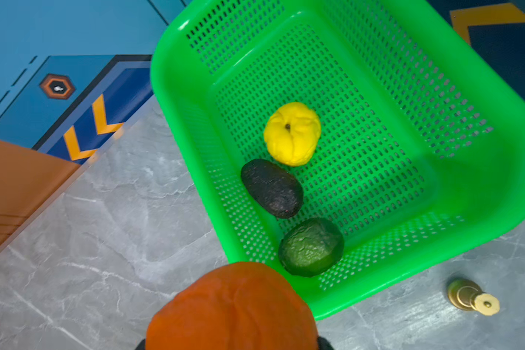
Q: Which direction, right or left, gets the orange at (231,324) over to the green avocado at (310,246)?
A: right
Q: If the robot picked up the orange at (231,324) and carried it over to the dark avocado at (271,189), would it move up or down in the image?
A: up
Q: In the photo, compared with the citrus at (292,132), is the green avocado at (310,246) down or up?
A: down
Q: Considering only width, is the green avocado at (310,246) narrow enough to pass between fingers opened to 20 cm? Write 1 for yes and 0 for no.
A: 1
